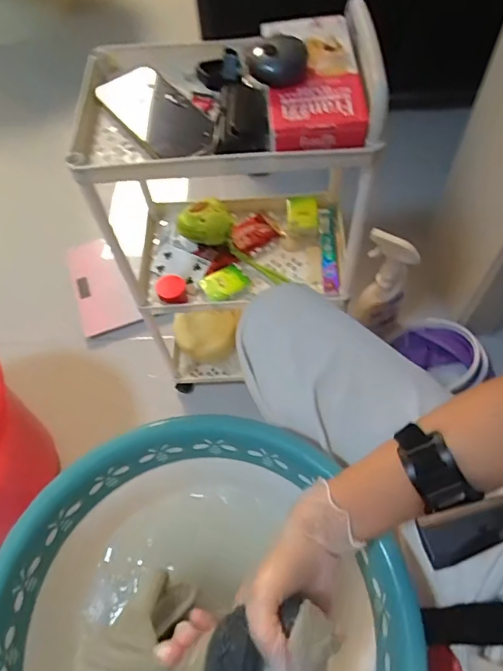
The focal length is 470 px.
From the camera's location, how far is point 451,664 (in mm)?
468

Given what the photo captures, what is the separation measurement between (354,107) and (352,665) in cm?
52.7

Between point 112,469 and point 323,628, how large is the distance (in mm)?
251

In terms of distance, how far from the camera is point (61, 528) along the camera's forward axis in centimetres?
46.9

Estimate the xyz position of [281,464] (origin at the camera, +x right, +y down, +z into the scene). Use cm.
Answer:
(3.1, 13.2, 48.3)

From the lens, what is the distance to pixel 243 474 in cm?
52.5

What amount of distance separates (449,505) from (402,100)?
1182 millimetres

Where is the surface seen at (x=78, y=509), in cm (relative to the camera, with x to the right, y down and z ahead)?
(-17.2, 17.3, 47.0)

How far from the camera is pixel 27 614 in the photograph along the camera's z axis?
438 mm

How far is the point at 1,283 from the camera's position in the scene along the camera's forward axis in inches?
64.60

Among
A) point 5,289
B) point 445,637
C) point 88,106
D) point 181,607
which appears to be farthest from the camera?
point 5,289

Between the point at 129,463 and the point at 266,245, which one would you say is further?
the point at 266,245

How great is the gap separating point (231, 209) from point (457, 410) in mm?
506

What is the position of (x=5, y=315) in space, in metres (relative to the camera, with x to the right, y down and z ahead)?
(-0.871, -0.069, 1.671)

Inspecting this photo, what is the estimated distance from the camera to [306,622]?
1.077 ft

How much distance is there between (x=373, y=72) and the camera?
0.405 m

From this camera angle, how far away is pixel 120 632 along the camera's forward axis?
35.8 centimetres

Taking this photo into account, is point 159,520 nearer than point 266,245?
Yes

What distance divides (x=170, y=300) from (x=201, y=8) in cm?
79.8

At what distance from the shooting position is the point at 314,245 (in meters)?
0.720

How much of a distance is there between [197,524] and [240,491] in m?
0.060

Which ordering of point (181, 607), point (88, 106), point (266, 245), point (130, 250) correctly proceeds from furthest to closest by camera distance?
point (130, 250)
point (266, 245)
point (88, 106)
point (181, 607)

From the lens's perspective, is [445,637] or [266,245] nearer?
[445,637]
